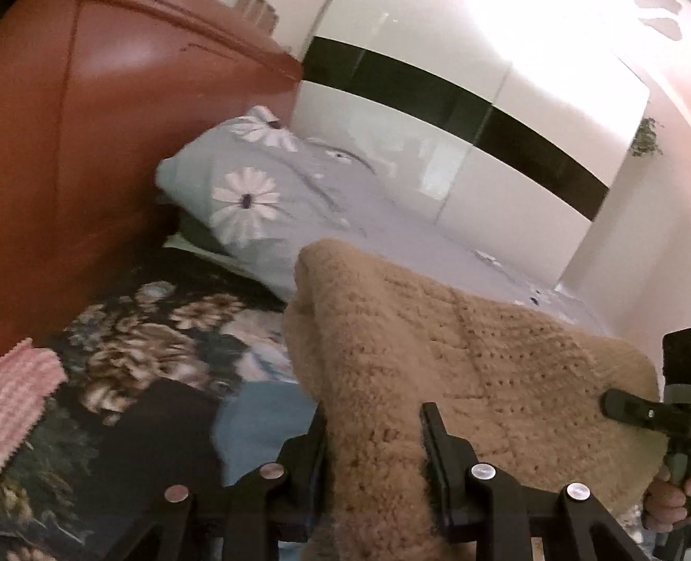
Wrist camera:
The distance from the camera to pixel (x=225, y=506) is 61 millimeters.
The distance from the camera to pixel (x=378, y=425) is 85 millimeters.
The distance from the camera to pixel (x=425, y=244) is 1186 millimeters.
The distance from the camera to pixel (x=353, y=531) is 63 millimeters.
The distance from the camera to pixel (x=335, y=295) is 131 millimeters.
